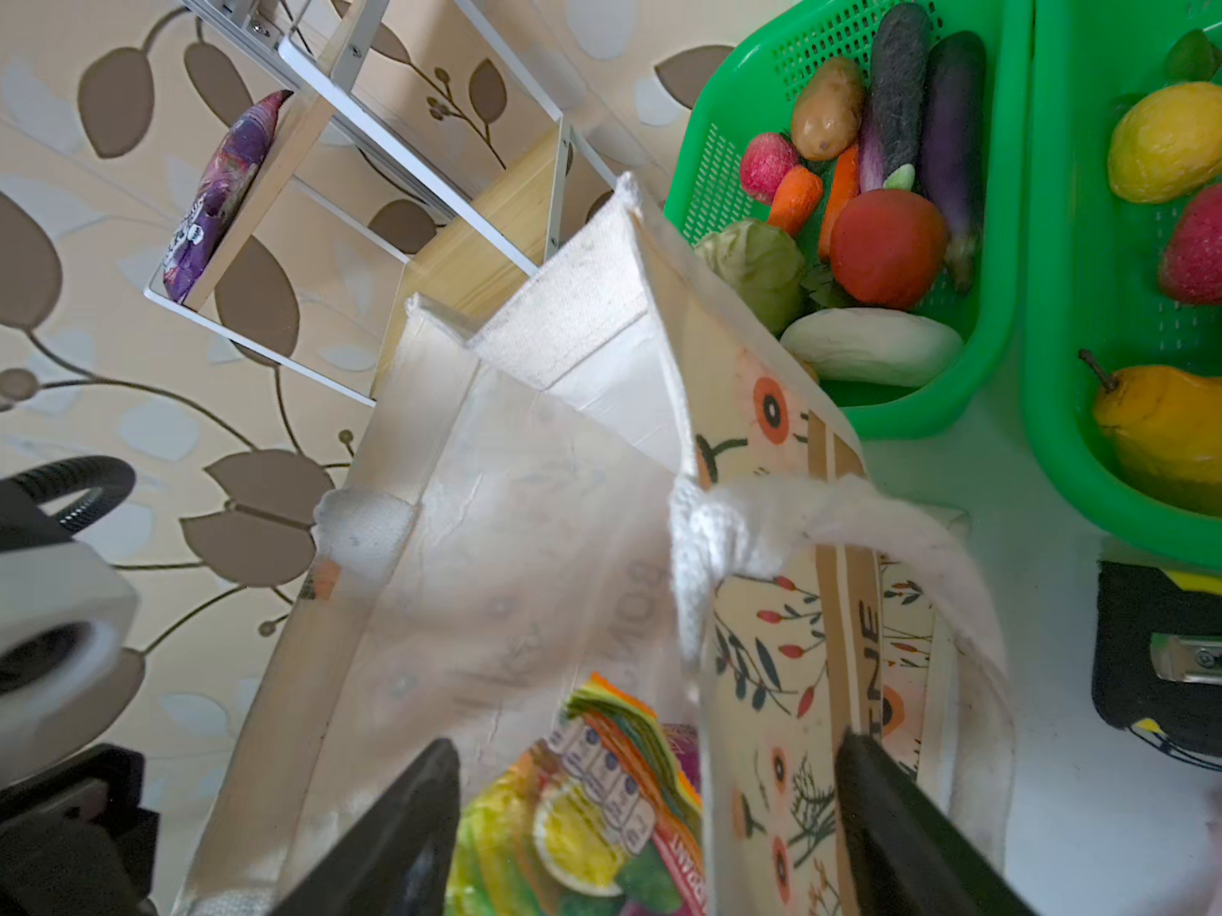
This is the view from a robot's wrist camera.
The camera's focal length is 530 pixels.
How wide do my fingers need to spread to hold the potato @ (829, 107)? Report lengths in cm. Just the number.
5.5
